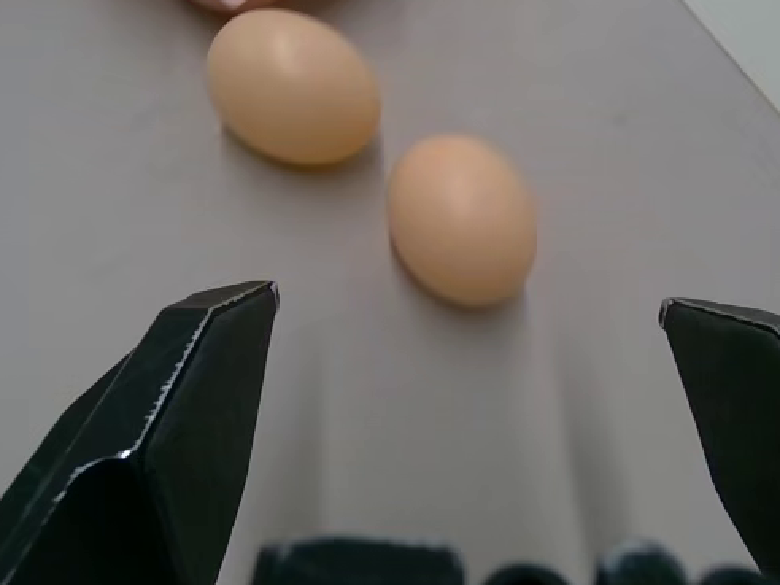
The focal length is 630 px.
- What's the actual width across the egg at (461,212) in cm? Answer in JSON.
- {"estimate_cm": 3.8}
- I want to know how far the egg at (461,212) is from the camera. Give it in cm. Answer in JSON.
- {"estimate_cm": 15.3}
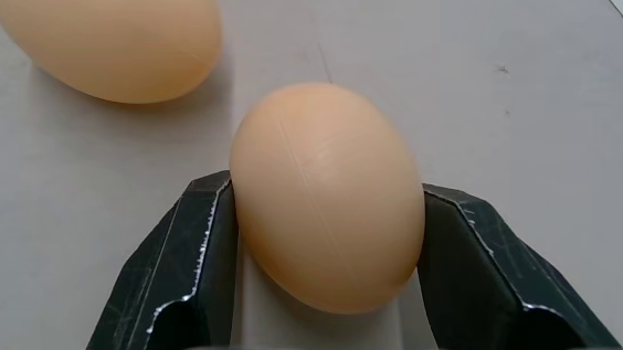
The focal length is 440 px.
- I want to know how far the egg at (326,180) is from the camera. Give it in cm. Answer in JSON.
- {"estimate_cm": 7.6}
